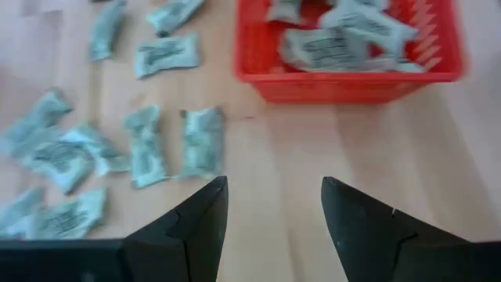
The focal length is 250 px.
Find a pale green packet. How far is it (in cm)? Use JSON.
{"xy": [142, 121], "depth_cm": 18.8}
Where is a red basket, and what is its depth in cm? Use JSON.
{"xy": [286, 85], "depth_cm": 14.0}
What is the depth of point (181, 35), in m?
0.213
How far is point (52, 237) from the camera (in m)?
0.168
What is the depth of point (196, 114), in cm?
18.4
